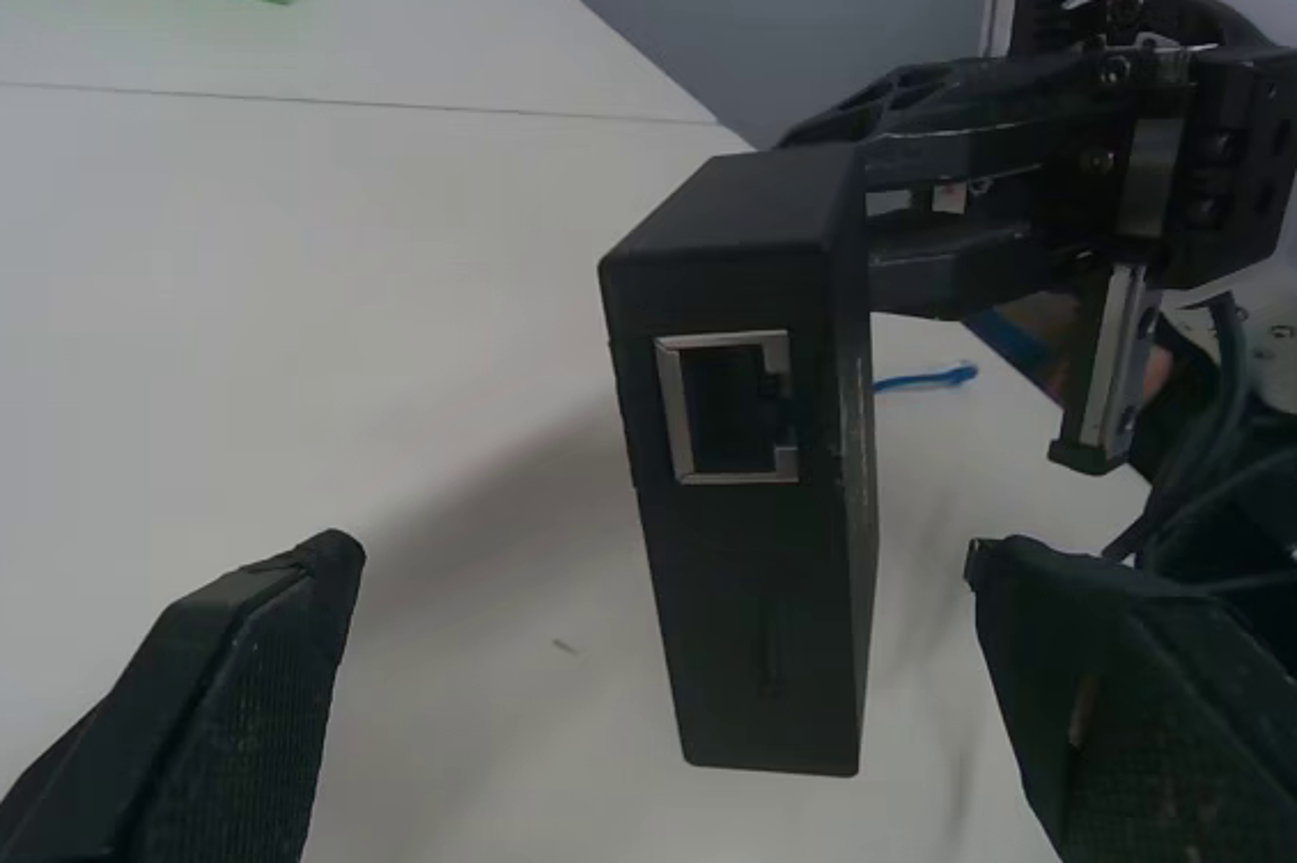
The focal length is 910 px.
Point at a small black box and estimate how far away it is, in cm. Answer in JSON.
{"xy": [738, 290], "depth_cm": 8.9}
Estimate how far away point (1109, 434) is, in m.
0.176
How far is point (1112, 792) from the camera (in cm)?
7.3
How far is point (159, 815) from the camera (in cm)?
5.8
